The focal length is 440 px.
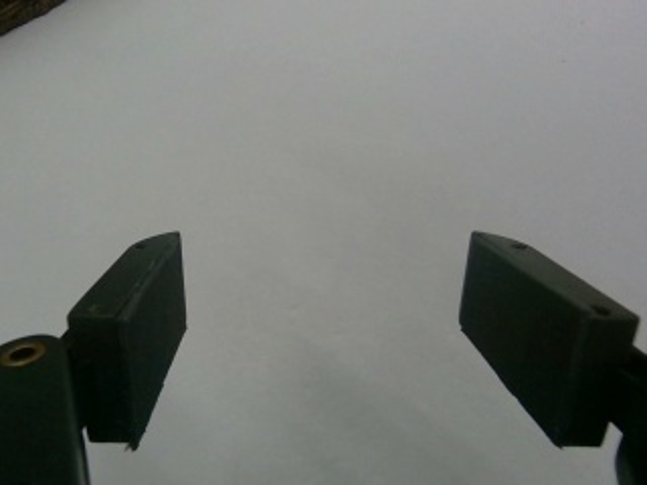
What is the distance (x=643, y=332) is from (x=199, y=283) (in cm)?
16.9

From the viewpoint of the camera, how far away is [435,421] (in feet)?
0.502

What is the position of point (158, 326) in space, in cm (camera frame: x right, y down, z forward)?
(-3.2, 1.6, 8.1)

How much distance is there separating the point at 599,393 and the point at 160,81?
0.264 m

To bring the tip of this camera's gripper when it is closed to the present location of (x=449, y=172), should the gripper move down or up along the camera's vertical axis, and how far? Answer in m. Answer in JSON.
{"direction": "up", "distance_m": 0.039}

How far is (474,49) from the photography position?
0.850ft

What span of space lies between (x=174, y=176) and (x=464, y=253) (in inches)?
5.58

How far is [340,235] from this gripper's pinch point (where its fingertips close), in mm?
83

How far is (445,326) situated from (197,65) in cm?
21.0

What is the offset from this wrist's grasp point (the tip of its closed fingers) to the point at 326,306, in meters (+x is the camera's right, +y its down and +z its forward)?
(0.003, 0.019, 0.065)

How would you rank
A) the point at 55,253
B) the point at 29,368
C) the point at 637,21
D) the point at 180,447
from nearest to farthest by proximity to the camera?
the point at 29,368
the point at 180,447
the point at 55,253
the point at 637,21

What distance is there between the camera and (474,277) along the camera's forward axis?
102mm

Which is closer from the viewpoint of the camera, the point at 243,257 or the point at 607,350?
the point at 607,350

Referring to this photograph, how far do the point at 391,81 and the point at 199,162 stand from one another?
0.115 metres

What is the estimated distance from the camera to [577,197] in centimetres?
20.2

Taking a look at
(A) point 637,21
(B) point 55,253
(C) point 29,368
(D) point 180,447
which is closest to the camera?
(C) point 29,368

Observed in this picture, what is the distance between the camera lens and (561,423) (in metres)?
0.077

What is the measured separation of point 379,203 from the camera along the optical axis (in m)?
0.204

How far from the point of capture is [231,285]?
0.601 ft

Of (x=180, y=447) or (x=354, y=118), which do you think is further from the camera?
(x=354, y=118)

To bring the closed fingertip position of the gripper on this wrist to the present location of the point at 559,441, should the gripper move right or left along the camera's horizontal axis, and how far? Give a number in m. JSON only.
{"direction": "right", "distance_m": 0.042}

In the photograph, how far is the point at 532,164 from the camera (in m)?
0.213

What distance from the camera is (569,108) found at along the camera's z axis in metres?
0.231

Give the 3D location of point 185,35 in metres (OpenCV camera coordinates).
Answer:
(-0.092, -0.138, 0.284)

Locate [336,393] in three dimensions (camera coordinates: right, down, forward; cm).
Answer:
(0.4, 5.4, 15.9)

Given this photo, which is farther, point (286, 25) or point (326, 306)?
point (286, 25)

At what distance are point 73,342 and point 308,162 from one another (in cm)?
16.6
